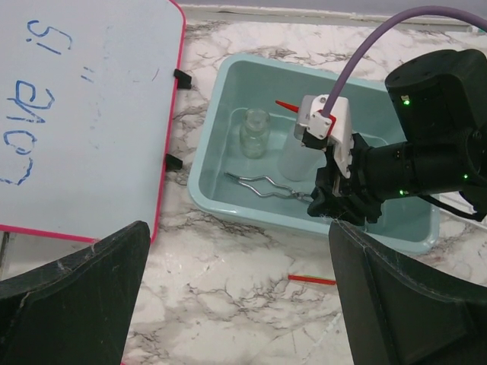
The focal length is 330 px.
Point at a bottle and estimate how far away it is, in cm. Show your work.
Location: (255, 125)
Endpoints: (239, 133), (269, 133)
Size in the image = 269 − 239 = 30 px
Physical size ≈ 4.5 cm
Distance from the camera = focal length × physical size ÷ size in the image = 330 × 4.5 ÷ 30 = 49.5 cm
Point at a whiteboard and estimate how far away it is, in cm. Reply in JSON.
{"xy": [53, 90], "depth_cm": 38.1}
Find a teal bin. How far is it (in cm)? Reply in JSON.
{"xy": [257, 80], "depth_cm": 45.1}
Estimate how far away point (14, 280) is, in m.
0.08
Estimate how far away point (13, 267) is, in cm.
44.9
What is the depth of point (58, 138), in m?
0.38
